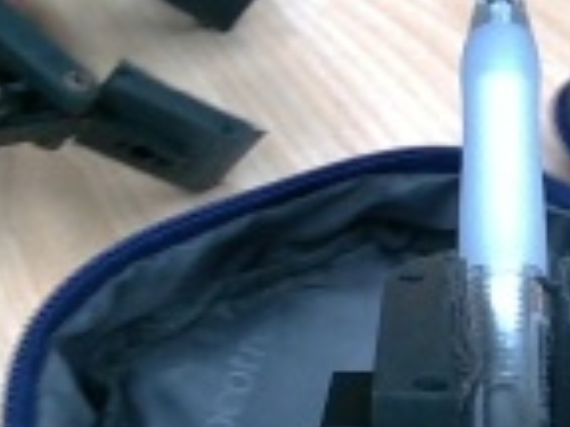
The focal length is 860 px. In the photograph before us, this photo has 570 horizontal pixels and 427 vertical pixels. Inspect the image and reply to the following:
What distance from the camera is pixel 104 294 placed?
164mm

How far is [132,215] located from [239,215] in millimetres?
68

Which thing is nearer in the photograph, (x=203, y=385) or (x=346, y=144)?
(x=203, y=385)

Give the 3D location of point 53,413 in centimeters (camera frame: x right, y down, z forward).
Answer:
(-3.9, 3.4, 15.2)

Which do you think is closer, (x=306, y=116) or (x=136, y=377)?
(x=136, y=377)

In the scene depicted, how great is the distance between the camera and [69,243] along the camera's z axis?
23.0 centimetres

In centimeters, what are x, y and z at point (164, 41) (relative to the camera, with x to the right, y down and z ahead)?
(-3.5, -5.1, 27.8)

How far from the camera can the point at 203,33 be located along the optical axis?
0.278 metres

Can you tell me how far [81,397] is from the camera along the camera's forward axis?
0.166 meters

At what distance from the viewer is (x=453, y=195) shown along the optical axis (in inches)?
7.57

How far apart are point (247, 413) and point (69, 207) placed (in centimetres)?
8.6

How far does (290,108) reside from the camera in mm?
254

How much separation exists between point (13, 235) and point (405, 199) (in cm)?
10.4

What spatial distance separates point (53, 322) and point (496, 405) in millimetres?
89

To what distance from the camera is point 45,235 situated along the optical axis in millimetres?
232

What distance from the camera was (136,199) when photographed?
0.778 feet

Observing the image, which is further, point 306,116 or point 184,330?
point 306,116
